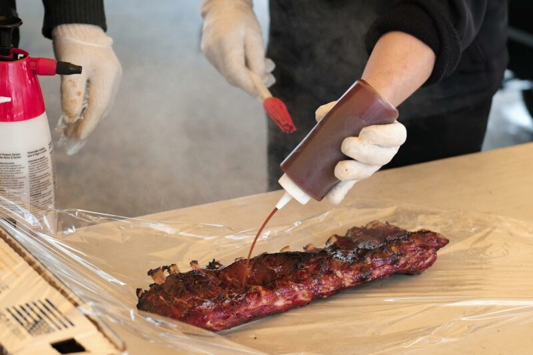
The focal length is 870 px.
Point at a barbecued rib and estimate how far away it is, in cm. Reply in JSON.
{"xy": [286, 277], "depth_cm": 105.4}
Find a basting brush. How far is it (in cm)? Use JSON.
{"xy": [274, 106], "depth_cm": 134.0}
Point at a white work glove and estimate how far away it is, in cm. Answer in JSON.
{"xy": [85, 84], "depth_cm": 127.9}
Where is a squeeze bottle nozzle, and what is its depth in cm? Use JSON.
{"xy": [291, 192], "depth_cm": 100.6}
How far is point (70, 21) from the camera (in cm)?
126.8
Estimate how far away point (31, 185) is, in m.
1.071
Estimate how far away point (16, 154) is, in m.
1.046
